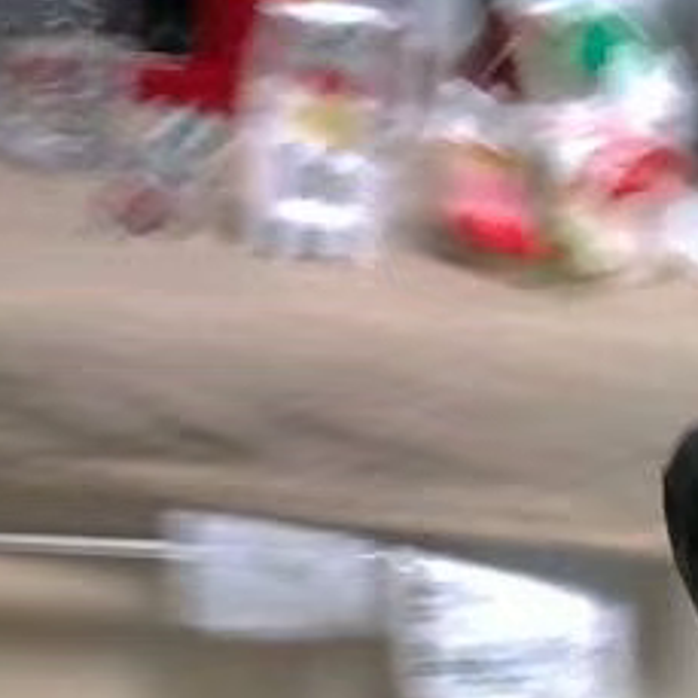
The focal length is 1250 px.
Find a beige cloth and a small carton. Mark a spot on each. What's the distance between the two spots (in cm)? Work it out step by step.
Beige cloth: at (272, 370), depth ~ 43.7 cm
Small carton: at (315, 126), depth ~ 48.5 cm
Difference in the image plane ~ 9.5 cm
Depth difference = 48.5 - 43.7 = 4.8 cm
Total distance = sqrt(difference in the image plane**2 + depth difference**2) = sqrt(9.5**2 + 4.8**2) = 10.6 cm
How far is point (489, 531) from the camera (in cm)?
44.7
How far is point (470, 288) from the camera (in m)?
0.47
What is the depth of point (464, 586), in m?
0.46
